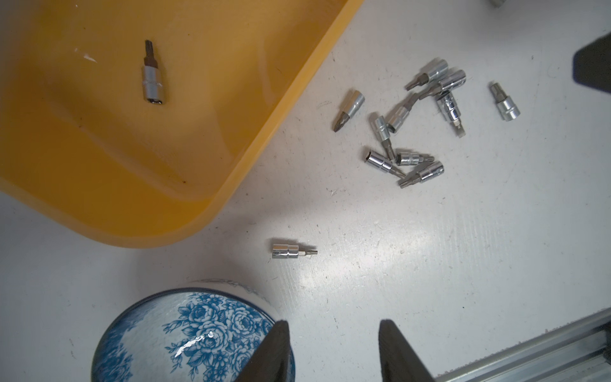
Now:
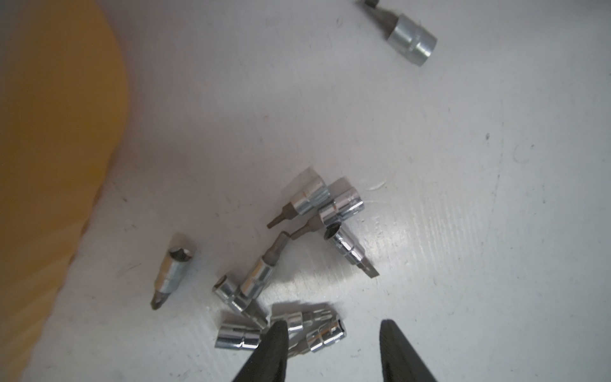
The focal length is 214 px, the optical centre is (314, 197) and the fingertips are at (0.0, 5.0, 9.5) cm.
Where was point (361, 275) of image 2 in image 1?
[452, 136]
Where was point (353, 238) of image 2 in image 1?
[454, 103]
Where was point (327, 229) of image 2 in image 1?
[441, 94]
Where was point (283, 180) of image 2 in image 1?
[420, 64]
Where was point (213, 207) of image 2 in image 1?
[377, 73]
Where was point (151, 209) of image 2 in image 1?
[345, 69]
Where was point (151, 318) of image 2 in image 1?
[326, 142]
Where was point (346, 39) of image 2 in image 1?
out of view
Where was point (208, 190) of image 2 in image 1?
[377, 62]
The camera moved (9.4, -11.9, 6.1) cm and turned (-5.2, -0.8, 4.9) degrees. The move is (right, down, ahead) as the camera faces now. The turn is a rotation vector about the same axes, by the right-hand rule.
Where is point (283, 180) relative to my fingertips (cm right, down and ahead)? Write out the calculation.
Match in image 1: (420, 64)
Lens distortion: small
Without the rotation = (420, 64) rotated by (5.2, 0.8, -4.9) degrees = (417, 25)
Shift in y = 25 - 180 = -155 px
Pixels from centre = 25 - 197 = -172 px
Depth = (focal length · move down - pixels from centre · move ahead) / shift = (214 · (-11.9) - (-172) · 6.1) / (-155) = (-2546.6 - (-1049.2)) / (-155) = -1497.4 / (-155) = 9.7 cm
Right of the camera = (x - centre x) · depth / focal length = (283 - 314) · 9.7 / 214 = -1.4 cm
Down from the camera = (y - centre y) · depth / focal length = (180 - 197) · 9.7 / 214 = -0.8 cm
From the fingertips = (right, down, depth) - fingertips = (-1.4, -0.8, 9.7) - (0.0, 5.0, 9.5) = (-1.4, -5.8, 0.2) cm
Is that point where the fingertips would close? no
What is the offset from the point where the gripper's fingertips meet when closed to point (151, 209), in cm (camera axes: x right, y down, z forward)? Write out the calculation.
Match in image 1: (345, 69)
Lens distortion: small
Without the rotation = (345, 69) rotated by (5.2, 0.8, -4.9) degrees = (337, 38)
Shift in x = 337 - 151 = 186 px
Pixels from centre = 337 - 314 = 23 px
Depth = (focal length · move right - pixels from centre · move ahead) / shift = (214 · 9.4 - 23 · 6.1) / 186 = (2011.6 - 140.3) / 186 = 1871.3 / 186 = 10.1 cm
Right of the camera = (x - centre x) · depth / focal length = (151 - 314) · 10.1 / 214 = -7.7 cm
Down from the camera = (y - centre y) · depth / focal length = (209 - 197) · 10.1 / 214 = 0.6 cm
From the fingertips = (right, down, depth) - fingertips = (-7.7, 0.6, 10.1) - (0.0, 5.0, 9.5) = (-7.7, -4.4, 0.6) cm
Is that point where the fingertips would close? no
